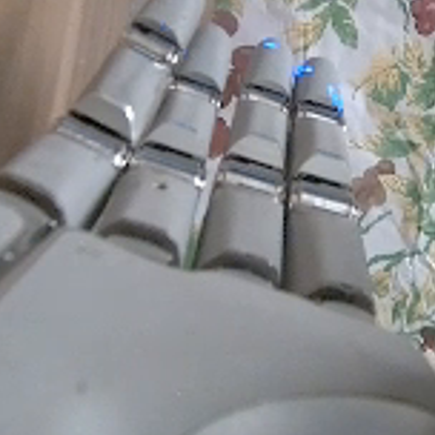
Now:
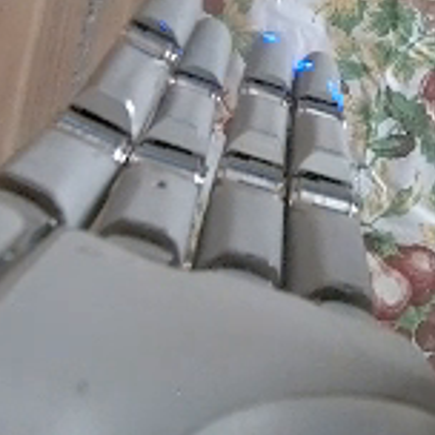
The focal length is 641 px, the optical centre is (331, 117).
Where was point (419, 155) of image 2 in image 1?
out of view
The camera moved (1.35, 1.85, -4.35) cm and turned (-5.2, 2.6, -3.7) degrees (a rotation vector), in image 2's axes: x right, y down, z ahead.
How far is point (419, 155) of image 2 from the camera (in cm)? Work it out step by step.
Match in image 1: out of view, so can't triangulate
Depth by eye ≈ 63.9 cm
